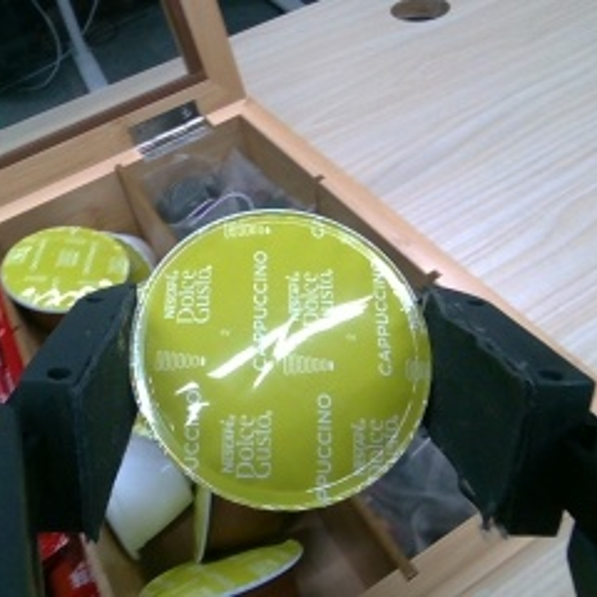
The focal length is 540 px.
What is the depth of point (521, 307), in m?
0.261
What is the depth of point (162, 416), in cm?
8.6
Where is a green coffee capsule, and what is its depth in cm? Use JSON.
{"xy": [279, 359], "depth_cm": 8.6}
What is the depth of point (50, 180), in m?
0.264
